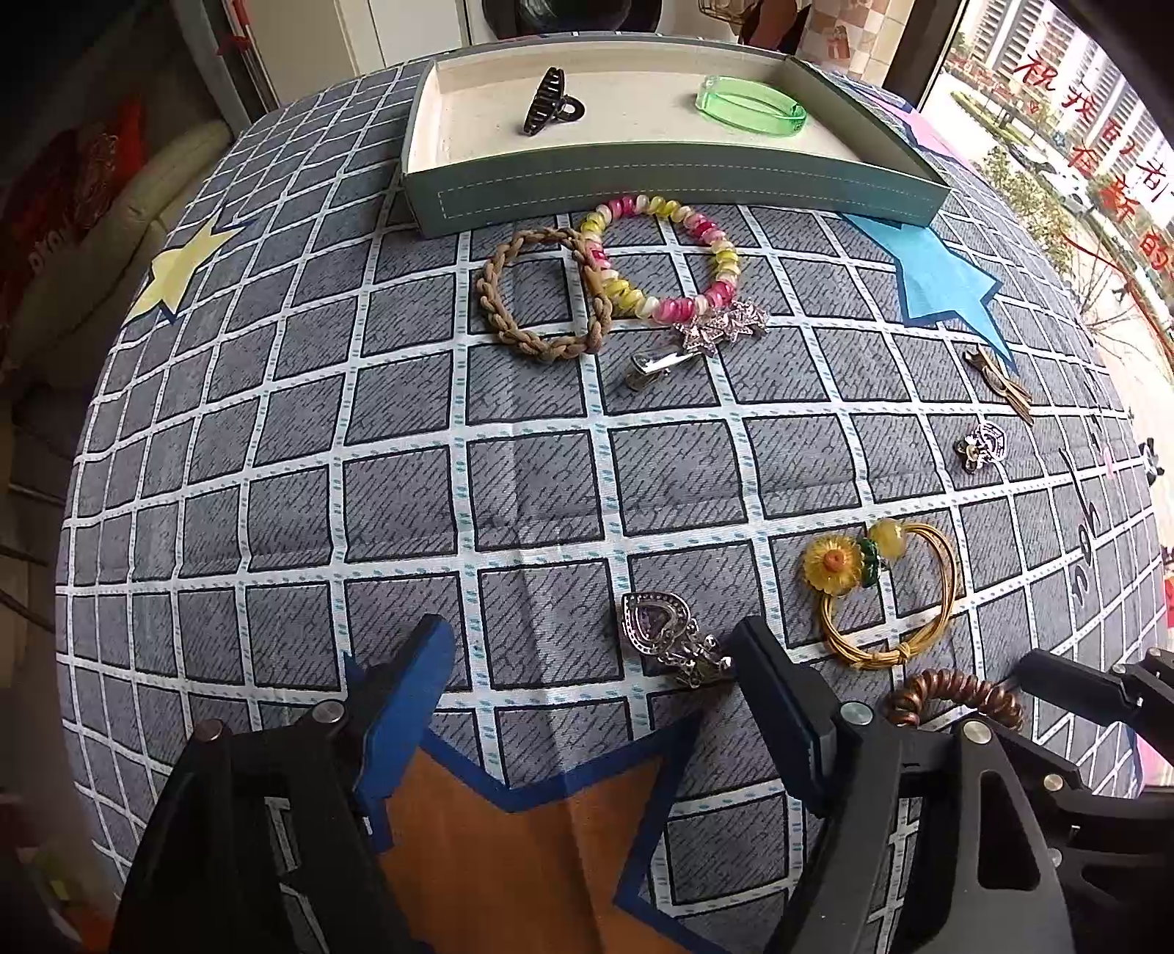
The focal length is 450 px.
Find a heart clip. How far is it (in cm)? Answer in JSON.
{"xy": [664, 635], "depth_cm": 11.7}
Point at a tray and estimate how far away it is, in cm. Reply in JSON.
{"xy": [660, 187], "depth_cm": 16.0}
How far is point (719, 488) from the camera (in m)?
0.131
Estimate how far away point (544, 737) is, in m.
0.111
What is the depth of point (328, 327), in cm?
15.2
